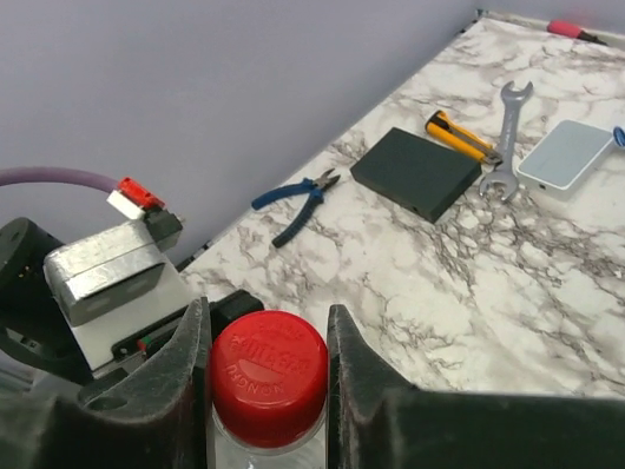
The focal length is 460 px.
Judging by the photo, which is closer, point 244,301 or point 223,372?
point 223,372

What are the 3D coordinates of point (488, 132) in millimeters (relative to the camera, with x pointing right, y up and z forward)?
(252, 145, 671)

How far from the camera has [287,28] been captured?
2.291 feet

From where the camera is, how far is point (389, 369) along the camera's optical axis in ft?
0.295

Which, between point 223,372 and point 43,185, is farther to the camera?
point 43,185

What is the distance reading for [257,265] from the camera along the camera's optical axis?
2.276 ft

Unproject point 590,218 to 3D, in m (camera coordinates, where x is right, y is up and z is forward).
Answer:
(0.318, 0.018, 0.533)

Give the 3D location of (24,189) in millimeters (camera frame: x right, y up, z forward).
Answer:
(-388, 61, 609)

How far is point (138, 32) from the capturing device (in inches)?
23.25

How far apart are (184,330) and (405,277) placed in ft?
1.607

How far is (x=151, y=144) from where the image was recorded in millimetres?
672

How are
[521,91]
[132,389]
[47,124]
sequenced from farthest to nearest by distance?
[521,91], [47,124], [132,389]

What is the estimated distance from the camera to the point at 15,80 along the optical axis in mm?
541

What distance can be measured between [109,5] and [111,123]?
145 millimetres

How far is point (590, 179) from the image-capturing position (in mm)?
562

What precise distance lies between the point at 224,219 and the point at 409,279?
1.204 feet

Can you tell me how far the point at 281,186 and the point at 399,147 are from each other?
21.0cm

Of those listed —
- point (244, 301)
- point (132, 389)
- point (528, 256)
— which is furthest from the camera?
point (528, 256)

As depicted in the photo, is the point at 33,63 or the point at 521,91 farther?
the point at 521,91

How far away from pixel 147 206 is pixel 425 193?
1.539ft

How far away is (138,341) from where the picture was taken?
8.36 inches

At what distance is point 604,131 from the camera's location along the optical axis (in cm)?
57.0

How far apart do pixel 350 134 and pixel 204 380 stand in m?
0.718
